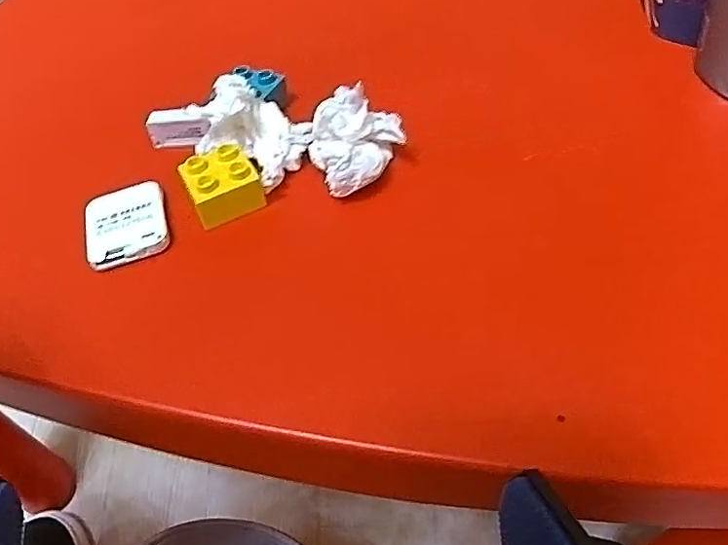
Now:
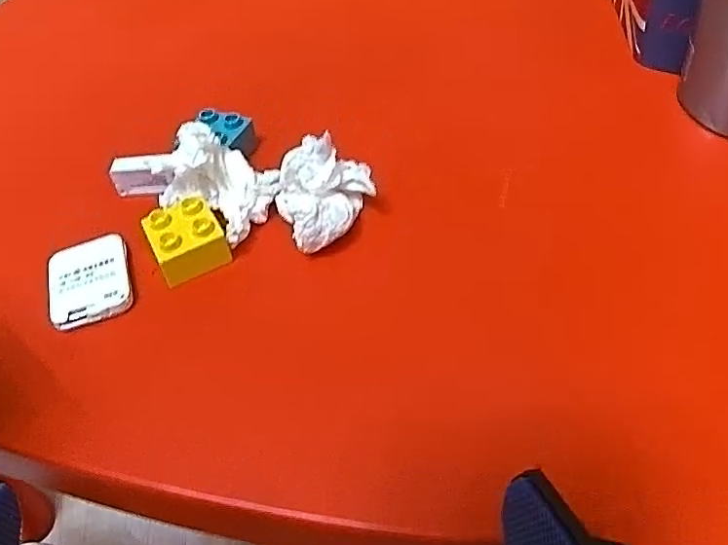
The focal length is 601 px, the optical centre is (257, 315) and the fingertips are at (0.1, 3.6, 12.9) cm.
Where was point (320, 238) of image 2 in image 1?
[352, 182]
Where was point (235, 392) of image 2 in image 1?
[269, 325]
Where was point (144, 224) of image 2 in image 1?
[181, 169]
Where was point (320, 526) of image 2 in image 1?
[353, 450]
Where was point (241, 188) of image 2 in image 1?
[275, 137]
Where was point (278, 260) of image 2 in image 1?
[310, 205]
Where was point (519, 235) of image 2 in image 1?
[543, 186]
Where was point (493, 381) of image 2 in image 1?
[519, 323]
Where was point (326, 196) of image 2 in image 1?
[358, 143]
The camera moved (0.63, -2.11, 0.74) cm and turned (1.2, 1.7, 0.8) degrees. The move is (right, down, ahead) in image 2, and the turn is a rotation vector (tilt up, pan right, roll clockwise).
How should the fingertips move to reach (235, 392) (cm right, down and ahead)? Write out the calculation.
In image 1: (269, 325)
Lens distortion: small
Corrected for the turn = (269, 325) rotated by (-1.2, -1.7, -0.8) degrees = (251, 338)
Disparity in y = 338 - 392 = -54 px
Pixels from centre = 338 - 315 = 23 px
Depth = (focal length * move down - pixels from centre * move ahead) / disparity = (601 * (-2.11) - 23 * 0.74) / (-54) = (-1268.11 - 17.02) / (-54) = -1285.13 / (-54) = 23.8 cm
Right of the camera = (x - centre x) * depth / focal length = (235 - 257) * 23.8 / 601 = -0.9 cm
Down from the camera = (y - centre y) * depth / focal length = (392 - 315) * 23.8 / 601 = 3.0 cm
Offset = (right, down, depth) - fingertips = (-0.9, 3.0, 23.8) - (0.1, 3.6, 12.9) = (-1.0, -0.6, 10.9) cm
Between the fingers? no
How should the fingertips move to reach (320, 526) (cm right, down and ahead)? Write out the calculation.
In image 1: (353, 450)
Lens distortion: too large to triangulate
Depth: about 19.7 cm
Right of the camera: about 2.2 cm
Down from the camera: about 7.3 cm
Offset = (right, down, depth) - fingertips = (2.2, 7.3, 19.7) - (0.1, 3.6, 12.9) = (2.1, 3.7, 6.8) cm
Between the fingers? no
